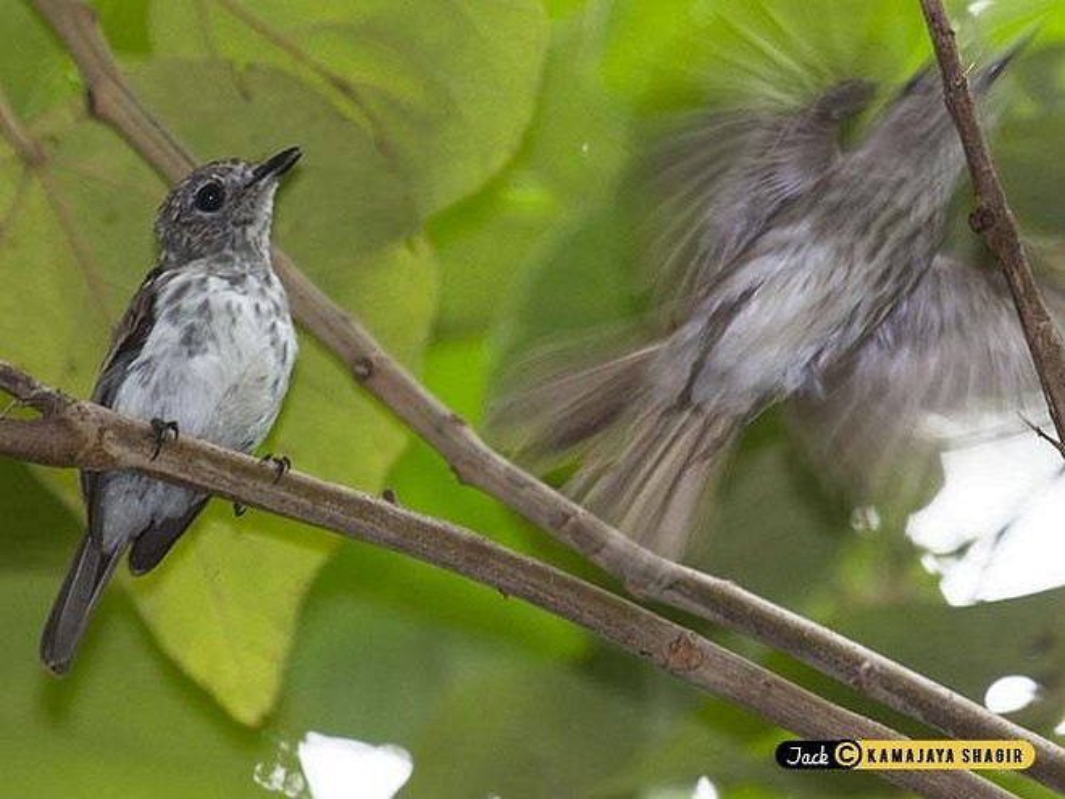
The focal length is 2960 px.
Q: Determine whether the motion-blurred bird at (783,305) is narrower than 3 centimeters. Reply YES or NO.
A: NO
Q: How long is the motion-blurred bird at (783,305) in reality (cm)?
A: 13 centimeters
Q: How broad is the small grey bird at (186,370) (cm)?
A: 4 centimeters
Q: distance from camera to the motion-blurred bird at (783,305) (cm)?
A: 62 centimeters
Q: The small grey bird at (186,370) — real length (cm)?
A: 13 centimeters
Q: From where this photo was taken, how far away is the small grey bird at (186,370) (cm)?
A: 68 centimeters
